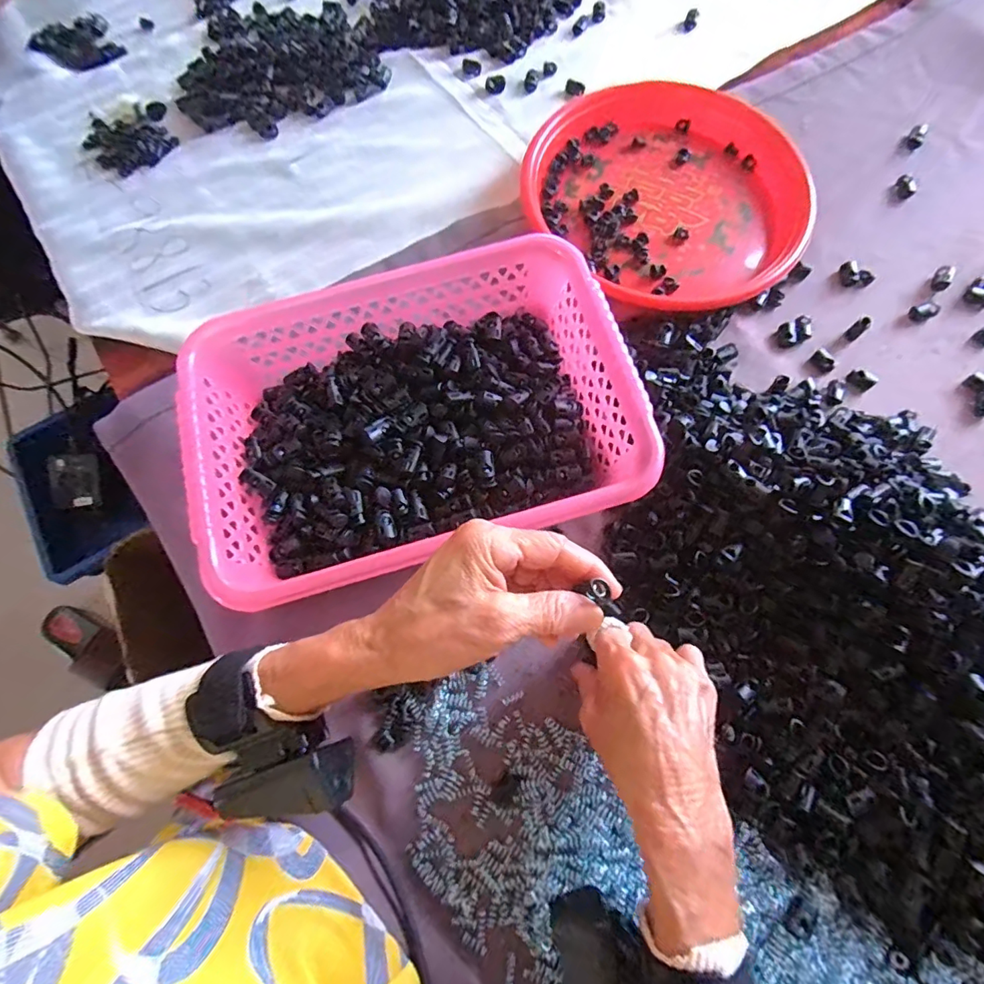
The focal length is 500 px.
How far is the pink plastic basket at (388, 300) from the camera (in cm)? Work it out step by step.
Endpoints: (183, 483), (630, 352)
Physical size ≈ 35.4 cm
Size in pixels = √((630 − 183)² + (483 − 352)²) = 466 px
Depth = focal length × physical size / size in pixels = 500 × 35.4 / 466 = 38.0 cm
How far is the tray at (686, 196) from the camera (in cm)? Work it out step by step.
Endpoints: (520, 196), (816, 196)
Physical size ≈ 27.6 cm
Size in pixels = 816 − 520 = 296 px
Depth = focal length × physical size / size in pixels = 500 × 27.6 / 296 = 46.6 cm
